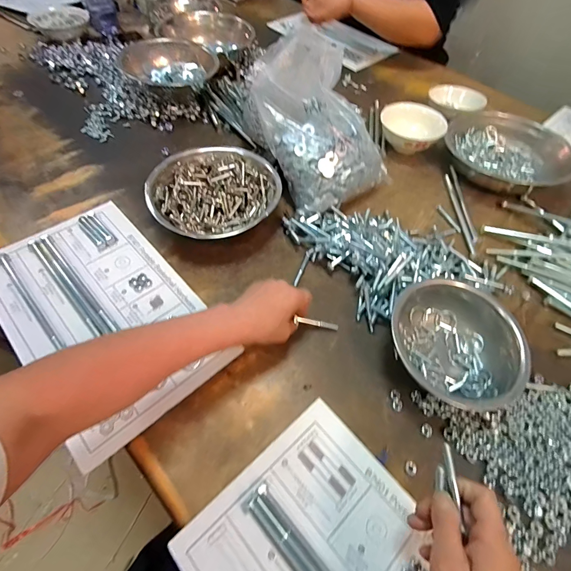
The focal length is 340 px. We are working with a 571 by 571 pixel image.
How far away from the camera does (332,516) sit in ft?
1.251

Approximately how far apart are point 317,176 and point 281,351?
0.308 m

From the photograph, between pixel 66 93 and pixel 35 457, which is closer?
pixel 35 457

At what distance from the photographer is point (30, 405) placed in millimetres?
251

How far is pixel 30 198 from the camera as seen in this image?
0.610m

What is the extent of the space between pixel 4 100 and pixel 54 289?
621 millimetres

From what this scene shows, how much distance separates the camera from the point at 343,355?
0.494 meters

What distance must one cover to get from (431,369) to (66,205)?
2.192ft

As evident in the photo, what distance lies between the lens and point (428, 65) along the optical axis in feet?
3.486

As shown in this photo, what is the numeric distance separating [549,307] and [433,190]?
30.5 centimetres

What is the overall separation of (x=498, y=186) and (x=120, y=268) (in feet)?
2.407

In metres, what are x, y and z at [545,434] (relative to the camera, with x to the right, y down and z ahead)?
(0.332, 0.190, 0.438)

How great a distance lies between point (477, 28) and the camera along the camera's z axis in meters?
1.716

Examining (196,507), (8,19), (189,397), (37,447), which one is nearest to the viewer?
(37,447)

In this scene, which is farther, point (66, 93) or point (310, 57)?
point (66, 93)

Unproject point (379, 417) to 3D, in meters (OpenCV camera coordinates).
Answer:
(0.122, 0.171, 0.447)

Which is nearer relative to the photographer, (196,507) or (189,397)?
(196,507)

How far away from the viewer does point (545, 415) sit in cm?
45.5

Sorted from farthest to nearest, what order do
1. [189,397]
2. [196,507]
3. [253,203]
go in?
[253,203] > [189,397] > [196,507]

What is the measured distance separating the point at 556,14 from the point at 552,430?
201.0 centimetres

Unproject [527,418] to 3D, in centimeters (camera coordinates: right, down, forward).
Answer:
(31.7, 17.4, 44.8)

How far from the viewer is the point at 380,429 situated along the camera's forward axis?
43.8 centimetres

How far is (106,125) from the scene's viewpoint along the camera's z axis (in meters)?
0.766
